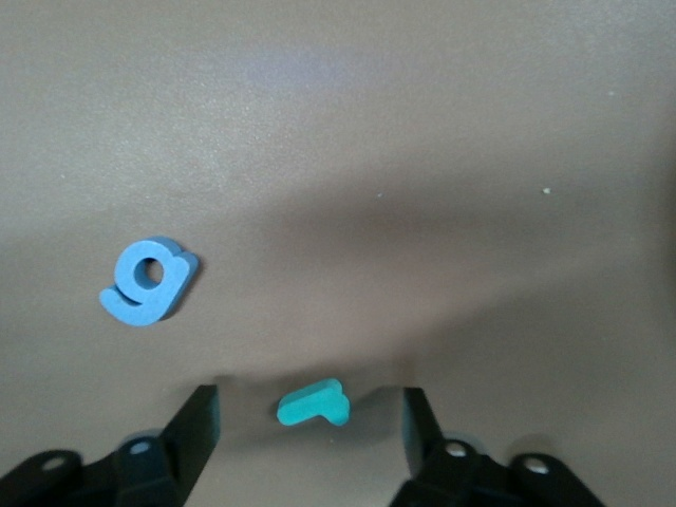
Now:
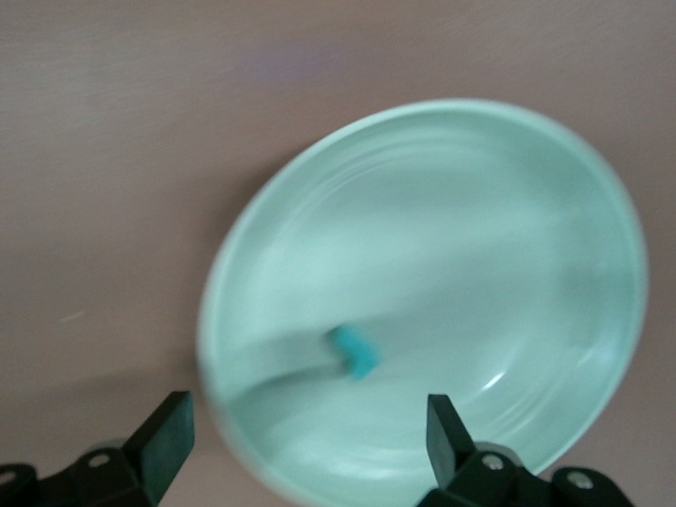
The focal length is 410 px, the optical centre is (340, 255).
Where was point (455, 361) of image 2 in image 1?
out of view
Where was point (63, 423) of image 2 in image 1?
[522, 335]
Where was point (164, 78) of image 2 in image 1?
out of view
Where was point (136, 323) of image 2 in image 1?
[618, 193]
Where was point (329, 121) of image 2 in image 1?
out of view
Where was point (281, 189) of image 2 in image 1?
out of view
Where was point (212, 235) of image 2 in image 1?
out of view
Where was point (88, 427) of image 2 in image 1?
[549, 339]
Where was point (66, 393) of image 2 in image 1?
[529, 294]
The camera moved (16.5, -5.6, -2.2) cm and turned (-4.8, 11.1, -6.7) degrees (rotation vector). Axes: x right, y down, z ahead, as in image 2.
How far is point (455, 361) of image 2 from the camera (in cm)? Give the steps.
Same point in image 1: out of view, so can't triangulate
Depth ≈ 20.7 cm
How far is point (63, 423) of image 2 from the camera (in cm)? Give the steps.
Same point in image 1: (522, 335)
Lens distortion: small
With the camera's turn undone = (522, 335) rotated by (4.8, -11.1, 6.7) degrees = (424, 311)
Disparity in x = 424 - 63 = 361 px
Pixels from centre = 424 - 340 = 84 px
Depth = (focal length × move right - pixels from centre × move ahead) / disparity = (410 × 16.5 - 84 × (-2.2)) / 361 = (6765 - (-184.8)) / 361 = 6949.8 / 361 = 19.3 cm
